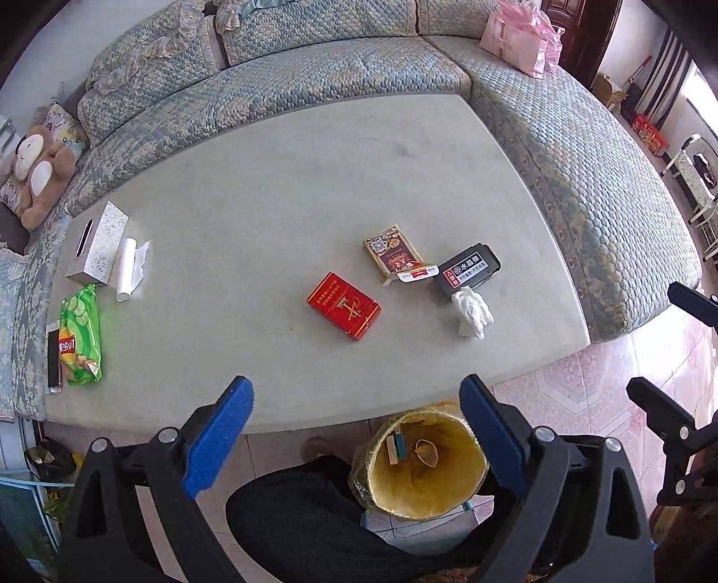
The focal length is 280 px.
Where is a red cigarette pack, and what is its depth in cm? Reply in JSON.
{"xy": [343, 306], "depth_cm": 37.2}
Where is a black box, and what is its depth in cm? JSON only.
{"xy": [469, 269], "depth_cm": 37.2}
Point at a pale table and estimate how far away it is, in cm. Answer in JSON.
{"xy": [269, 189], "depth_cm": 47.5}
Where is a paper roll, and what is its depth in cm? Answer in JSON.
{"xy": [128, 268], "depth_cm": 42.6}
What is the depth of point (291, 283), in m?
0.412
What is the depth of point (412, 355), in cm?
37.0
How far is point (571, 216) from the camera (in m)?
0.522
